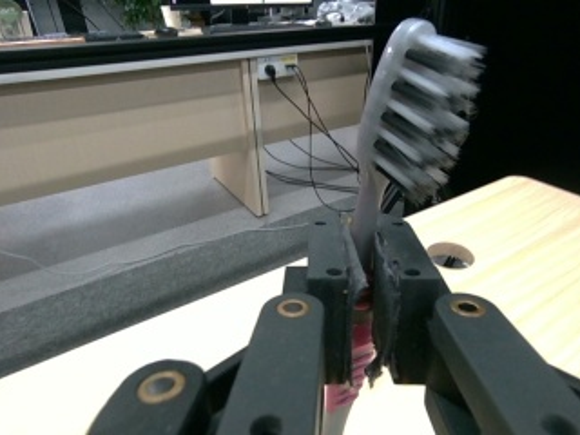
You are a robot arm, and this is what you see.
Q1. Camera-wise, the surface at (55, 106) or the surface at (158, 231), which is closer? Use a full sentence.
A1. Comparing the surface at (55, 106) with the surface at (158, 231), the nearer to the camera is the surface at (55, 106).

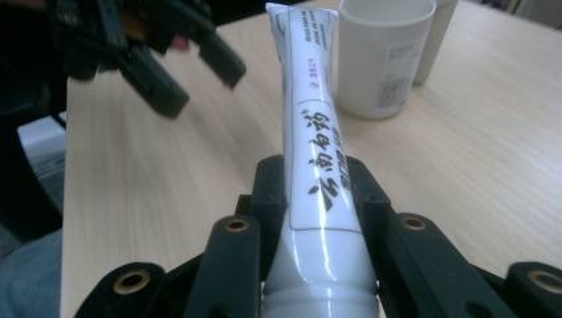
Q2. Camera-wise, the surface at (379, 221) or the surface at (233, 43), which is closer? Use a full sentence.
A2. Comparing the surface at (379, 221) with the surface at (233, 43), the nearer to the camera is the surface at (379, 221).

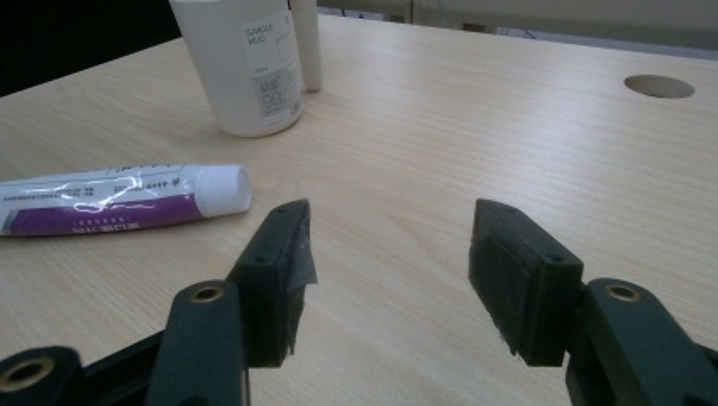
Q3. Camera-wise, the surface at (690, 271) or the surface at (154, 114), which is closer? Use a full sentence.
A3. Comparing the surface at (690, 271) with the surface at (154, 114), the nearer to the camera is the surface at (690, 271).

